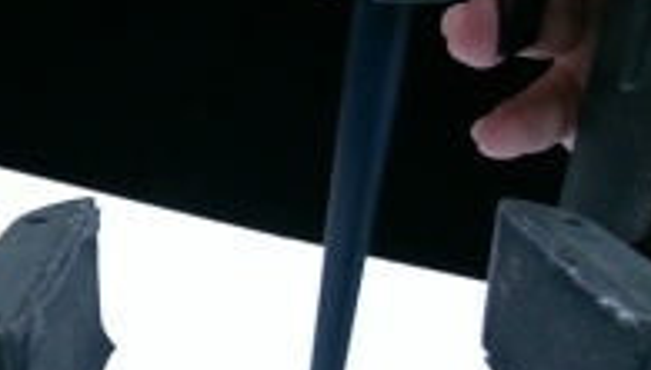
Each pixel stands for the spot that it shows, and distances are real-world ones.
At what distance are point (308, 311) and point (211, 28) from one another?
1.757 feet

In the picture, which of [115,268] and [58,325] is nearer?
[58,325]

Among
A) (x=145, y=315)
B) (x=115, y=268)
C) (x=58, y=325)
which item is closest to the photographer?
(x=58, y=325)

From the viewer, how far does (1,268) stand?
0.082 m

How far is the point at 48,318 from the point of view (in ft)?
0.260

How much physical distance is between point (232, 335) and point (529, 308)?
11.93 inches

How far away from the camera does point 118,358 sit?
0.347m

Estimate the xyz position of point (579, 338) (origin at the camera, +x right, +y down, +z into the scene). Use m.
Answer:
(0.030, 0.019, 0.090)

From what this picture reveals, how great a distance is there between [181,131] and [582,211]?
2.508 feet

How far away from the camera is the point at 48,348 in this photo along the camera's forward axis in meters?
0.079

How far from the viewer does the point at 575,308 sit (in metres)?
0.090

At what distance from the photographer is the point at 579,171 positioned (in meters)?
0.205

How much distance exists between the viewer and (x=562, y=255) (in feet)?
0.315

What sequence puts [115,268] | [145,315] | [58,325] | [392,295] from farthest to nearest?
[392,295] → [115,268] → [145,315] → [58,325]

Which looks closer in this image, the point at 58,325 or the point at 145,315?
the point at 58,325

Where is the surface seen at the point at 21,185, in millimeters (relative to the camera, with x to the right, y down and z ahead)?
(-218, 0, 498)

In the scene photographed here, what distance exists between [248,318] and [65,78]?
26.72 inches

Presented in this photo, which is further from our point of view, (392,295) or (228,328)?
(392,295)

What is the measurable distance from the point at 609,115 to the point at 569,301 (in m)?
0.116

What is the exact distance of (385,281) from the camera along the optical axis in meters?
0.471

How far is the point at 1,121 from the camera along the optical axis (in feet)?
3.420

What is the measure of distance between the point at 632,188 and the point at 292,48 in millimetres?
670

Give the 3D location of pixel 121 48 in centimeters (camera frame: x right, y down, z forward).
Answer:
(-26.2, -17.4, 92.0)
